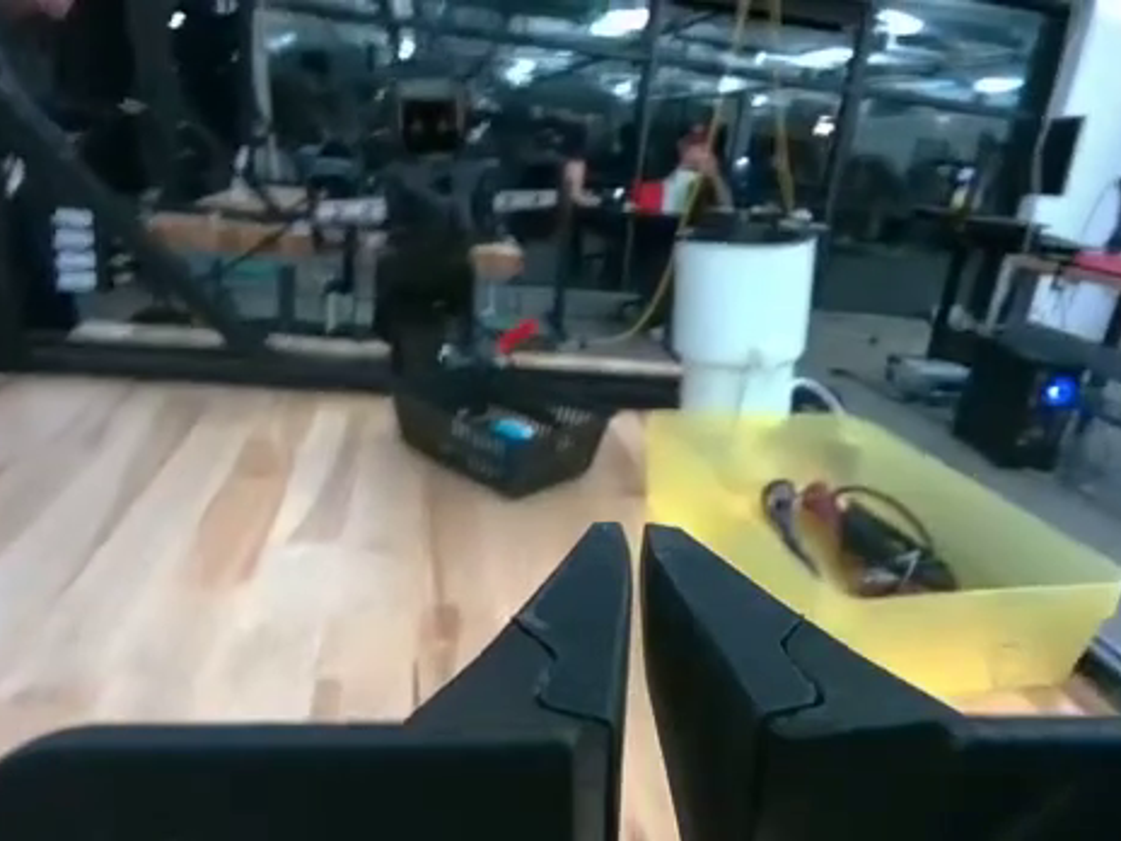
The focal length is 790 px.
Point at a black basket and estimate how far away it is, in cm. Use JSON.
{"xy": [494, 455], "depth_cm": 55.1}
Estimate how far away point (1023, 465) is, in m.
3.127
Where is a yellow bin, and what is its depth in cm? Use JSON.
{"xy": [994, 636], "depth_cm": 38.4}
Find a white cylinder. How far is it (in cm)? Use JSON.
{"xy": [740, 269], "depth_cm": 57.1}
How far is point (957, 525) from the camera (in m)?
0.505
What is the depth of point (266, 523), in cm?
48.9
